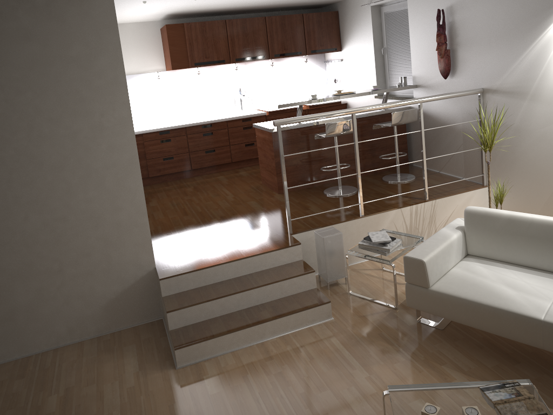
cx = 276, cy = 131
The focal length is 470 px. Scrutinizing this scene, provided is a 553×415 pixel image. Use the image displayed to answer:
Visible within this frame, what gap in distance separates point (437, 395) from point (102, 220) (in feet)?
8.63

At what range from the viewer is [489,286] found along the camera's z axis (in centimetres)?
312

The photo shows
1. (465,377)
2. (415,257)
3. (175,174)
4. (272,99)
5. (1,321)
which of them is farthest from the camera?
(272,99)

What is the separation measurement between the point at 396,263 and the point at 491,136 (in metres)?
1.46

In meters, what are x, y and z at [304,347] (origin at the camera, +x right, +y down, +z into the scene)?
(0.20, 1.53, 3.35)

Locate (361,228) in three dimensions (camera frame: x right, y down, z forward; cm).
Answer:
(82, 94, 456)

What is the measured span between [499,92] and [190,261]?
3376 millimetres

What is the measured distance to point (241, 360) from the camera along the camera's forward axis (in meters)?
3.29

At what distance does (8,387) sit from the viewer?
10.7 feet

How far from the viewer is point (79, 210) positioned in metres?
3.65

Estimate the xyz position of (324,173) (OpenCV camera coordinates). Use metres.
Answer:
(0.59, 0.51, 5.80)

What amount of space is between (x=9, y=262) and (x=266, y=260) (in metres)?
1.96

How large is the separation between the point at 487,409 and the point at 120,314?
9.08 ft

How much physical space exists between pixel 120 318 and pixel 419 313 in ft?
7.75

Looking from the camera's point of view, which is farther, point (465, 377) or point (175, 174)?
point (175, 174)

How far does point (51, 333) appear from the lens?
3670 mm

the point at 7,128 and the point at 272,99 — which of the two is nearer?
the point at 7,128

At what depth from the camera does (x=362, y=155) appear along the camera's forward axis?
5.96 meters

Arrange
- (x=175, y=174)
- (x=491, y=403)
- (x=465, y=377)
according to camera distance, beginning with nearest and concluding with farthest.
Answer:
(x=491, y=403) < (x=465, y=377) < (x=175, y=174)

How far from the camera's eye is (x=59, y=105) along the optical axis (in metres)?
3.52

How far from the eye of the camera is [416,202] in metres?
4.77

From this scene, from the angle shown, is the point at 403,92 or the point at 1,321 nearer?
the point at 1,321

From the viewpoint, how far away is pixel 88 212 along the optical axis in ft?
12.1
